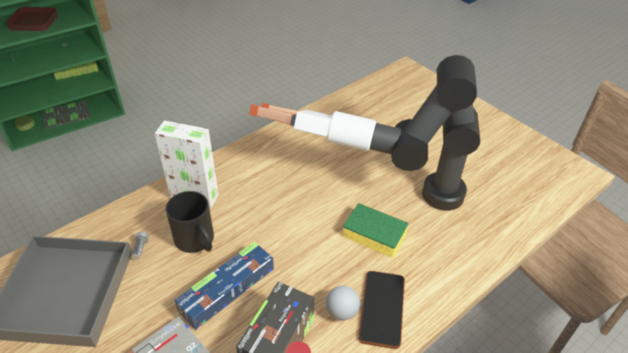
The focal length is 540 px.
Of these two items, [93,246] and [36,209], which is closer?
[93,246]

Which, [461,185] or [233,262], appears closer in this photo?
[233,262]

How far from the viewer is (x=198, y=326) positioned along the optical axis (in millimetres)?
884

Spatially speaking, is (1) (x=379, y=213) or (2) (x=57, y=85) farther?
(2) (x=57, y=85)

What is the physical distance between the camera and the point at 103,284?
94.4 centimetres

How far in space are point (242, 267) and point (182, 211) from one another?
0.177 meters

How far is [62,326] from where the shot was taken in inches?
34.83

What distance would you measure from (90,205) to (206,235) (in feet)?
5.282

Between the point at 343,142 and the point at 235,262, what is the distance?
28.9cm

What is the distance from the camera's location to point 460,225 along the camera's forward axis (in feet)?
3.473

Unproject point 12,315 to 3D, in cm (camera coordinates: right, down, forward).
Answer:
(-50.0, 23.1, 89.7)

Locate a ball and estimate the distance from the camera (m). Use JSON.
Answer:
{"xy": [343, 302], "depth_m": 0.868}

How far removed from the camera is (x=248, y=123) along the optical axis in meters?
2.765

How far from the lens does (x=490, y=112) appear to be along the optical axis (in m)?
1.318

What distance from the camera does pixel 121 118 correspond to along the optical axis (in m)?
2.779

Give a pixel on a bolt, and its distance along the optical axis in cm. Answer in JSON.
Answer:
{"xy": [139, 244], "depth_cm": 98.6}

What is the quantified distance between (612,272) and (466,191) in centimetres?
79.7

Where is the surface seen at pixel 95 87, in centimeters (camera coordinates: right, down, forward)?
(-107.1, -43.5, 264.9)

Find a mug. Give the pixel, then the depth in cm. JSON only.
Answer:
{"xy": [192, 230], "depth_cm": 95.5}

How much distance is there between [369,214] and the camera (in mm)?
1031

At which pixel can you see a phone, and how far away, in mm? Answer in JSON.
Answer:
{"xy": [382, 310], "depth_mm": 910}
